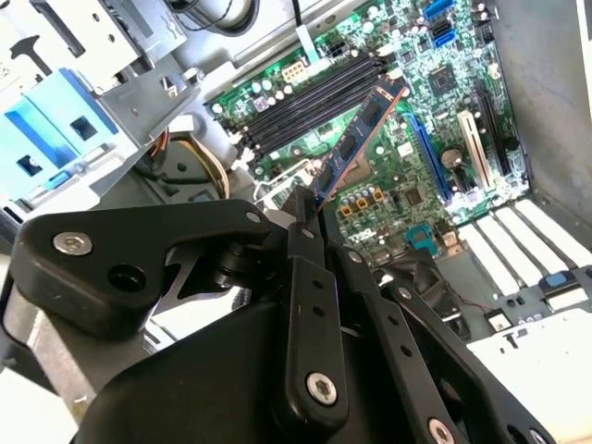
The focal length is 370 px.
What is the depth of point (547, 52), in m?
0.252
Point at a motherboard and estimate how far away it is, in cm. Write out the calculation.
Pixel: (442, 162)
Edge pixels: (336, 25), (446, 253)
Size in pixels = sqrt((446 - 336)**2 + (253 - 25)**2) = 253 px
Actual size ~ 25.2 cm
Depth = focal length * actual size / size in pixels = 370 * 25.2 / 253 = 36.9 cm
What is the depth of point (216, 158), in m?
0.376
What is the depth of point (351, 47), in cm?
31.2
